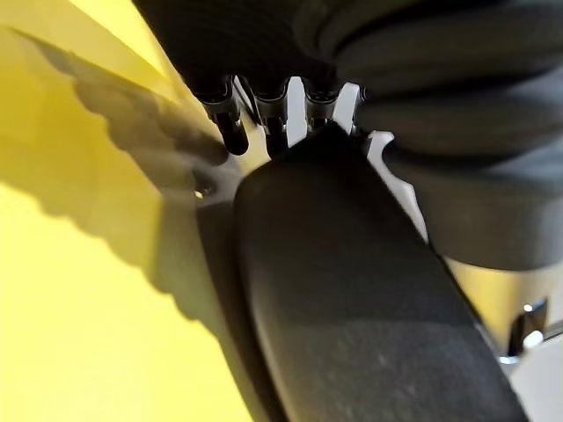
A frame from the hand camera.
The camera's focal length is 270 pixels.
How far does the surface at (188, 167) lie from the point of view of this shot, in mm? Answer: 120 millimetres.
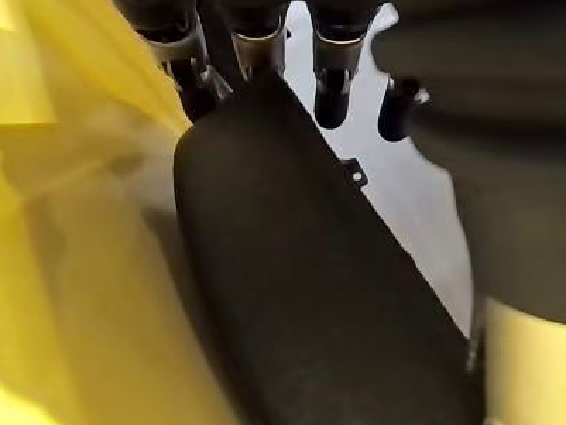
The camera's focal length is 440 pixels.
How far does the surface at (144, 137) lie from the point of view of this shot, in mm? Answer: 160 millimetres.
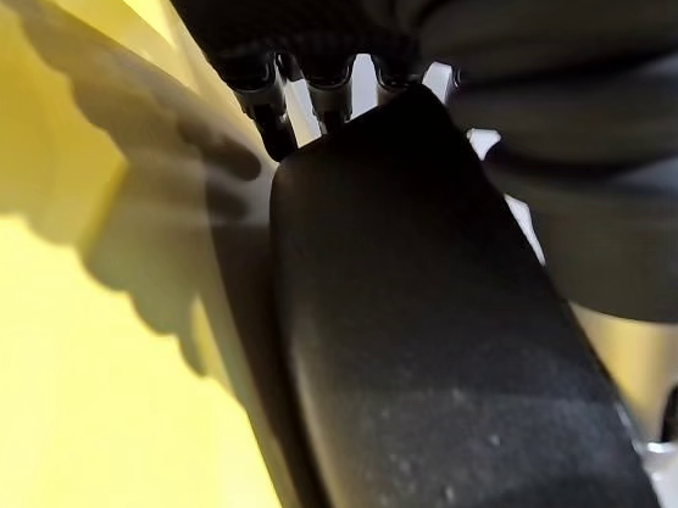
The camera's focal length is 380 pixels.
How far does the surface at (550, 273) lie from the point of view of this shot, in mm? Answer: 72 millimetres.
